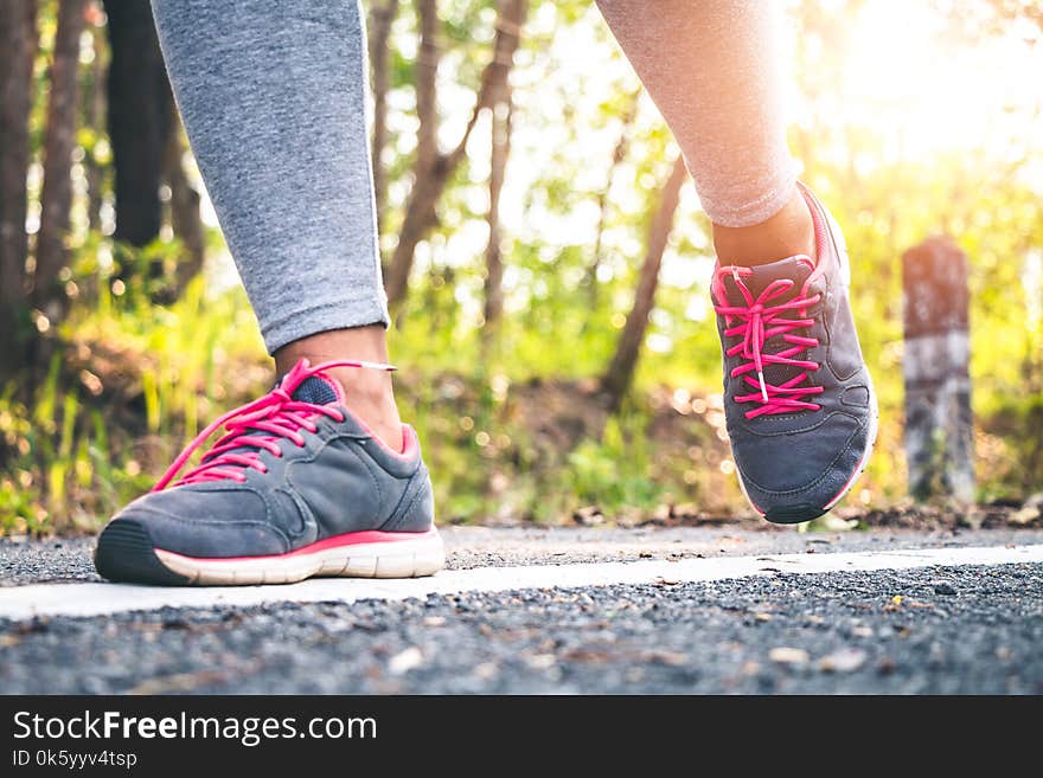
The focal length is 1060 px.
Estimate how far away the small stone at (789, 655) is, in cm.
96.4
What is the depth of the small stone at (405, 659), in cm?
91.7
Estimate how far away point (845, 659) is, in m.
0.94
